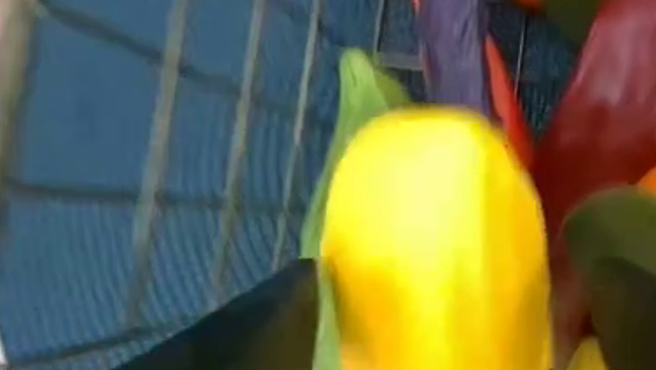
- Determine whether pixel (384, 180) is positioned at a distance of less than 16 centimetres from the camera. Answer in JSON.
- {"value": true}
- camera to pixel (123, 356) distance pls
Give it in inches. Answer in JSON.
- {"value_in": 8.7}
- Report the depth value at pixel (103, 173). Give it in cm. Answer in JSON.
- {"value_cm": 22.9}
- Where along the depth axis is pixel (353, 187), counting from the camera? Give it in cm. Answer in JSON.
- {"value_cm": 10.2}
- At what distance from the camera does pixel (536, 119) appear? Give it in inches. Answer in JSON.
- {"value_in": 7.2}
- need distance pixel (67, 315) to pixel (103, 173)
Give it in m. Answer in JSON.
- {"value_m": 0.056}
